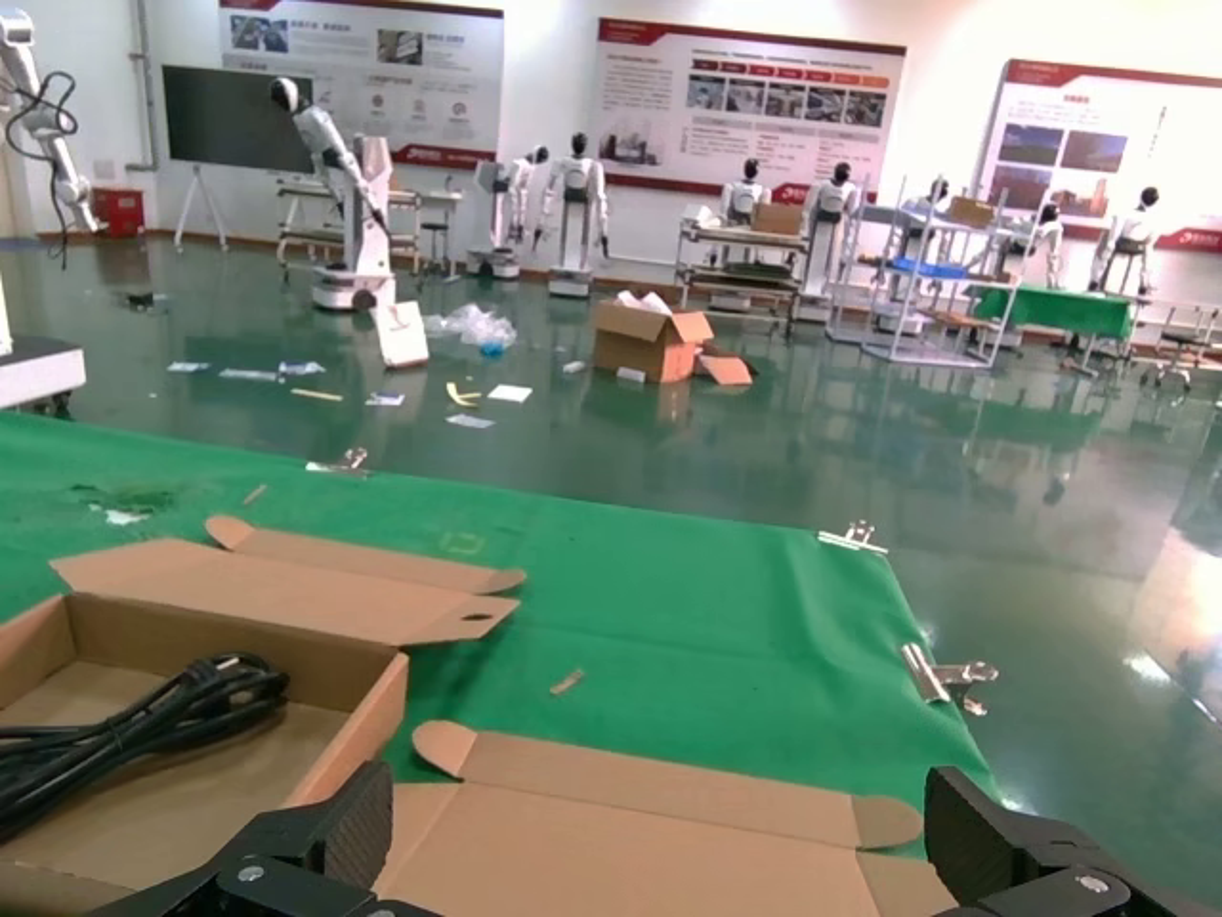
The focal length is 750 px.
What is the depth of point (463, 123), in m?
6.648
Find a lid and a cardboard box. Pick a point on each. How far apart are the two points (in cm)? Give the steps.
Lid: pixel (167, 572), depth ≈ 57.0 cm
Cardboard box: pixel (774, 218), depth ≈ 655.1 cm
Offset across the image ≈ 282.9 cm
Depth offset = 655.1 - 57.0 = 598.1 cm
Straight-line distance = √(offset across the image² + depth offset²) = √(282.9² + 598.1²) = 661.6 cm
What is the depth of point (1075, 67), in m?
5.955
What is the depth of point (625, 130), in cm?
661.5
